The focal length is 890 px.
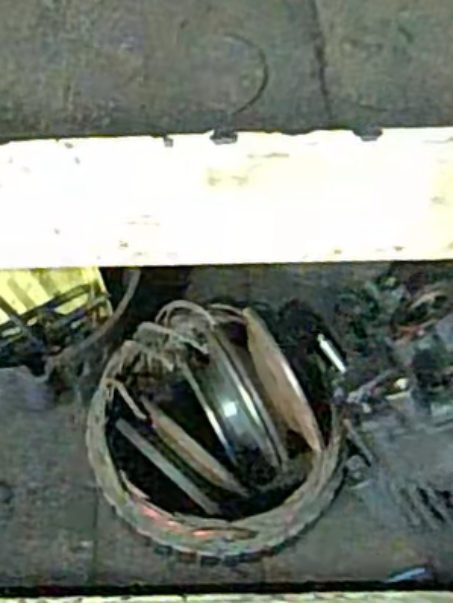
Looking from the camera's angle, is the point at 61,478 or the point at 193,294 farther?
the point at 193,294

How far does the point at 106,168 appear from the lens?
17.0 cm

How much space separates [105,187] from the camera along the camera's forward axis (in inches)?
6.84

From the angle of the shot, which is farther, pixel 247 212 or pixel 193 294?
pixel 193 294

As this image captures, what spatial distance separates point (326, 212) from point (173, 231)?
32mm

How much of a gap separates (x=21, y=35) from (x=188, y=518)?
0.269 meters

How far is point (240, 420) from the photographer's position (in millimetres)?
441

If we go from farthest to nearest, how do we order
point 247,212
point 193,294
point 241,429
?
1. point 193,294
2. point 241,429
3. point 247,212

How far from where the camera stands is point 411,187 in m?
0.177

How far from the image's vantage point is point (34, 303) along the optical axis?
0.498m

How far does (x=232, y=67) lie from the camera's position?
0.197 meters

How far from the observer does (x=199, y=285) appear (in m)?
0.555

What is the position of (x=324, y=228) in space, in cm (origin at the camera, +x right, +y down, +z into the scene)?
(2.1, -1.5, 18.9)

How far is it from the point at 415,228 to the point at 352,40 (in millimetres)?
47

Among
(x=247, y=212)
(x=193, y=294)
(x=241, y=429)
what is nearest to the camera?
(x=247, y=212)

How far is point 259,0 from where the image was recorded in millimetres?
210

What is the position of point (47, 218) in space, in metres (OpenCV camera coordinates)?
(-0.036, -0.016, 0.182)

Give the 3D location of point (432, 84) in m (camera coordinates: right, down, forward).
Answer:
(0.044, -0.046, 0.195)

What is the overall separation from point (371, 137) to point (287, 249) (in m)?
0.035

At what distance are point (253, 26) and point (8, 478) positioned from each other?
0.351m

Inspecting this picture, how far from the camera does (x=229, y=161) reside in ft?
0.555

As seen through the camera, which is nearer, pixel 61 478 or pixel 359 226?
pixel 359 226
